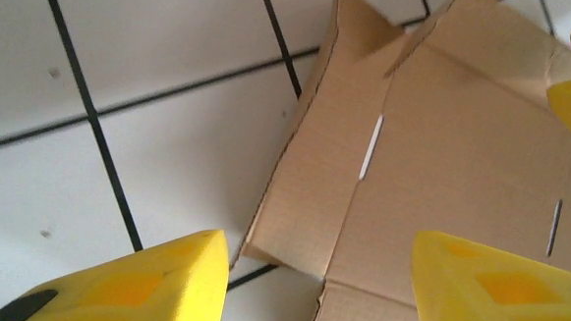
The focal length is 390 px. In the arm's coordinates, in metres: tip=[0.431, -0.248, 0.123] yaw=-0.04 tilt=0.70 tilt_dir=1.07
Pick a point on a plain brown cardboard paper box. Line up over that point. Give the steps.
Plain brown cardboard paper box: at (475, 161)
Spot straight below the gripper: (240, 206)
Offset right in the image ≈ 0.147 m
Offset up in the image ≈ 0.024 m
Image right, in the arm's axes = (cos(yaw), sin(yaw)) = (cos(-0.04), sin(-0.04)) = (0.999, -0.040)
Image up, in the arm's axes = (-sin(yaw), cos(yaw)) = (0.040, 0.999)
Move = offset right × image right + offset up × image up = 0.147 × (0.999, -0.040) + 0.024 × (0.040, 0.999) = (0.148, 0.018) m
Target = tip + move = (0.431, -0.248) + (0.148, 0.018) = (0.579, -0.230) m
Distance to move = √(0.148² + 0.018²) = 0.149 m
Already lined up (within 0.02 m)? 0.149 ≥ 0.02, so no
